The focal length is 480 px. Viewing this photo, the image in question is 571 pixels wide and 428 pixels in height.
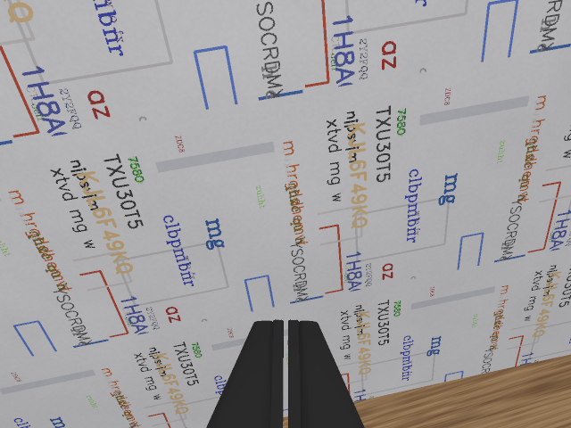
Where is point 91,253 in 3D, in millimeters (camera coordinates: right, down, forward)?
(-45, 9, 111)

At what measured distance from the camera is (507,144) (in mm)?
113

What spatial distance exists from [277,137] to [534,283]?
0.303ft

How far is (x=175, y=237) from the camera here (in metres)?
0.11

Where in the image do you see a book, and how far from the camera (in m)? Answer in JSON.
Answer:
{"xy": [276, 196], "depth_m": 0.111}

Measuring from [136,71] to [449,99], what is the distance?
6.5 centimetres

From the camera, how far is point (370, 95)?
101 mm

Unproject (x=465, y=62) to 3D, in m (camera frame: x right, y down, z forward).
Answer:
(0.037, -0.031, 0.100)

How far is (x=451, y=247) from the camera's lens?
128mm

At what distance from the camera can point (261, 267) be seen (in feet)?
0.40

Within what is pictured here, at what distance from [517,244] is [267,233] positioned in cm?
7.0

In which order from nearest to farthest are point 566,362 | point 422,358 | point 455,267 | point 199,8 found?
point 199,8
point 455,267
point 422,358
point 566,362

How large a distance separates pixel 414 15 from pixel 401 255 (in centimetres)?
6.0

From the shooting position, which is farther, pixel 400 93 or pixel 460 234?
pixel 460 234

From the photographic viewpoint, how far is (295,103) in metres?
0.10

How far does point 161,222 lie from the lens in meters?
0.11

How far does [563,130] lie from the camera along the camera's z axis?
11.4 centimetres

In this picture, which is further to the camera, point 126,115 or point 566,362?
point 566,362
